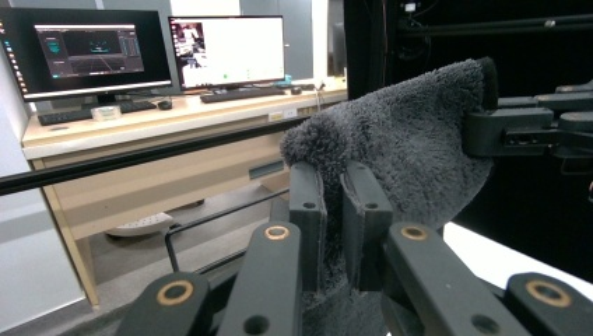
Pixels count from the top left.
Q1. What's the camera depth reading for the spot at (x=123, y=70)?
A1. 56 inches

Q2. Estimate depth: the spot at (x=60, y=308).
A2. 47 inches

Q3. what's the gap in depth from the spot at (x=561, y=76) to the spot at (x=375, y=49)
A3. 16 inches

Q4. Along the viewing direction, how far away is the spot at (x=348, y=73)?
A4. 55 inches

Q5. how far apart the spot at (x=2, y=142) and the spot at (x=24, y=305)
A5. 24 inches

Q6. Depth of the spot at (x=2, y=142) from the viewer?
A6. 37 inches

